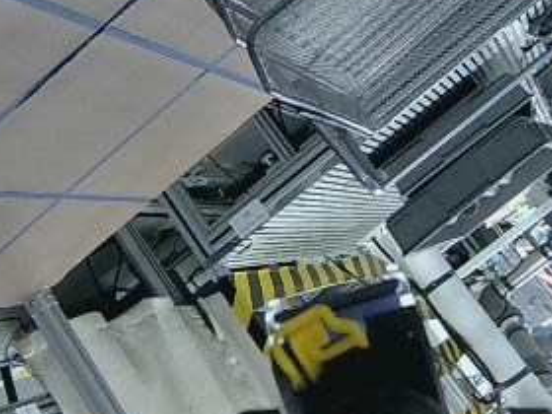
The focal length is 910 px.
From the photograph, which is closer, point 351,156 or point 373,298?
point 373,298

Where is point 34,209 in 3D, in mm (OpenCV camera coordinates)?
(-287, 3, 1108)

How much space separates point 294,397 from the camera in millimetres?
167

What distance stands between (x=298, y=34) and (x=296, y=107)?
0.066m

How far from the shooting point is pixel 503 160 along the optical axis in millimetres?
1987

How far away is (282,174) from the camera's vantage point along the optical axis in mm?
1933

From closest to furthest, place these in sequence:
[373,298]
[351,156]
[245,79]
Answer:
[373,298], [351,156], [245,79]

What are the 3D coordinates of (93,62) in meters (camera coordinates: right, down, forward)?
(-0.174, -0.139, 0.875)

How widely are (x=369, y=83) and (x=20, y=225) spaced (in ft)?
1.598

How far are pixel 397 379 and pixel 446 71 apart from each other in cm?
77.3

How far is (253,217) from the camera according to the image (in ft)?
6.452

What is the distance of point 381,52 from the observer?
828mm

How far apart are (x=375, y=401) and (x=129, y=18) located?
725 millimetres

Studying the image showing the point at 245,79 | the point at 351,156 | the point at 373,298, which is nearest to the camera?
the point at 373,298

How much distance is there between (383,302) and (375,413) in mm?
24

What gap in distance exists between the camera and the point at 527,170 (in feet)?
7.145

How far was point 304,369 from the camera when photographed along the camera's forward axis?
16.6 cm

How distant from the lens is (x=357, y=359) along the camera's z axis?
0.167m

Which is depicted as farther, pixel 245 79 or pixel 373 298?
pixel 245 79

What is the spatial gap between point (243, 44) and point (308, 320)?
530 mm

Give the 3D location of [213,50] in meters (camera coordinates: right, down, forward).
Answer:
(-0.070, -0.176, 1.018)

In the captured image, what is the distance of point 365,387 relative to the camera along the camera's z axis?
0.536 feet
